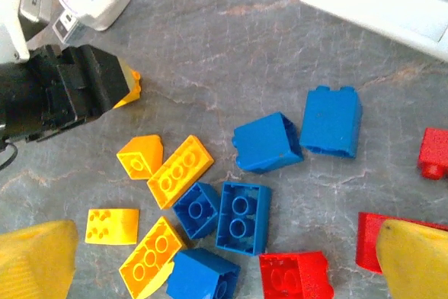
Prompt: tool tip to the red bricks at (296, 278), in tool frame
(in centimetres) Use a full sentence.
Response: I can touch the red bricks at (296, 278) with my fingertips by moving 4.2 centimeters to the right, 9.1 centimeters down and 5.2 centimeters forward.

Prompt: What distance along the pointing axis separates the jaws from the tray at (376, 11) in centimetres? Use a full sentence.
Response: In the gripper's forward direction, the gap from the tips to the tray at (376, 11) measures 13.3 centimeters.

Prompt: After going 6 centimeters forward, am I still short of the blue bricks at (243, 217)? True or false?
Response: True

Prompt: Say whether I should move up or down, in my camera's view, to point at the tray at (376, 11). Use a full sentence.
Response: To be aimed dead at the tray at (376, 11), I should move in my camera view up.

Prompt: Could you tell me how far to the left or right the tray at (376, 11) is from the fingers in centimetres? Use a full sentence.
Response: The TCP must translate sideways to align with the tray at (376, 11), by 9.6 centimeters to the right.

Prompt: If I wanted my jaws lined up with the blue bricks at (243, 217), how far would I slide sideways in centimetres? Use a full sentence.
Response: The lateral move that lines the hand up with the blue bricks at (243, 217) is 1.2 centimeters to the right.

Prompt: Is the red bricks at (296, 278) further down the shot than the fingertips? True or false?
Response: True.

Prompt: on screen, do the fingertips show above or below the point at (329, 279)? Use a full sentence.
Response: In the picture, the fingertips are above the point at (329, 279).

